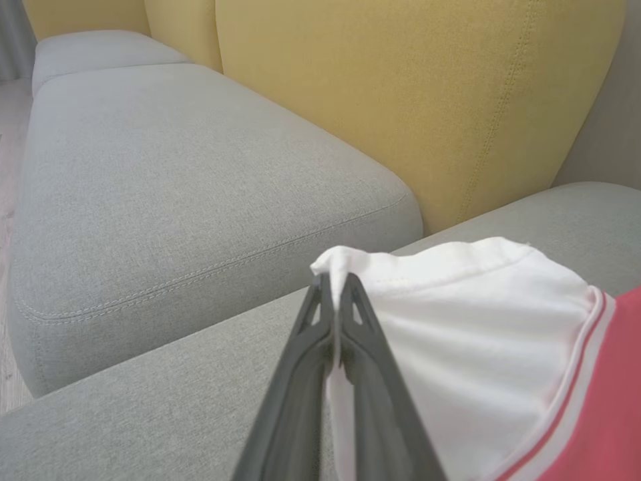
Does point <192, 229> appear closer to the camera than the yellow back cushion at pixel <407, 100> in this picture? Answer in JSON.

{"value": true}

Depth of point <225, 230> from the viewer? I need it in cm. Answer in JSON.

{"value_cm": 39.1}

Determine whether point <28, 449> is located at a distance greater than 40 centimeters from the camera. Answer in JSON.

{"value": false}

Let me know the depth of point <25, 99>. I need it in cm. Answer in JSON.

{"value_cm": 203.2}

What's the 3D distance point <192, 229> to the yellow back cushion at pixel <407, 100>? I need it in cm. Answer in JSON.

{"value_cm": 39.7}

